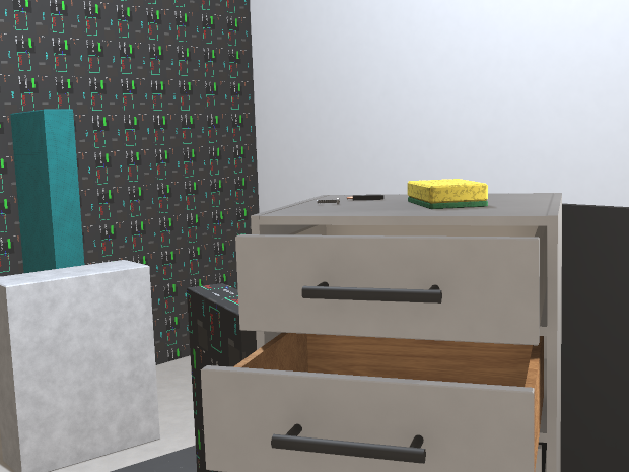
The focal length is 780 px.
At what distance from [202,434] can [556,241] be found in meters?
0.600

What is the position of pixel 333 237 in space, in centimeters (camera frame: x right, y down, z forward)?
(1.7, 0.1, 70.7)

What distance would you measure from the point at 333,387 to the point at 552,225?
253 millimetres

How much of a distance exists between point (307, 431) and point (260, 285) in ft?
0.500

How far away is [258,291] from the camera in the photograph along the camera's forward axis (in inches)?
28.98

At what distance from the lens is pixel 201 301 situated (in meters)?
1.043

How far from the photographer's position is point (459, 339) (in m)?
0.682

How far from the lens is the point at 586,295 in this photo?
4.643 ft

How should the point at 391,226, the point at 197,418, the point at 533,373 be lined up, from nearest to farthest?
the point at 533,373, the point at 391,226, the point at 197,418

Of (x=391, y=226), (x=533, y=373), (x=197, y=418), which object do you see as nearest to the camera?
(x=533, y=373)

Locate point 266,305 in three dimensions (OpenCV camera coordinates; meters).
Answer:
(-0.045, 0.065, 0.735)

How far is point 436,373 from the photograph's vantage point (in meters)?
0.864

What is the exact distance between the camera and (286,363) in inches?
33.13

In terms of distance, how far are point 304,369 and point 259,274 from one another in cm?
20.7

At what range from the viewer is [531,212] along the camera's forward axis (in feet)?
2.448

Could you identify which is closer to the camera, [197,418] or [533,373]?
[533,373]

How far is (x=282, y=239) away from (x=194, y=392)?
1.533 ft

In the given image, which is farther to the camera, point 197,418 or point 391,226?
point 197,418

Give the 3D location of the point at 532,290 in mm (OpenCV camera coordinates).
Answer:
(182, 46, 657)

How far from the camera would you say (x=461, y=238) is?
2.201 ft

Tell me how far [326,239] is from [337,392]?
14.5cm

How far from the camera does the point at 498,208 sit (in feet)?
2.601
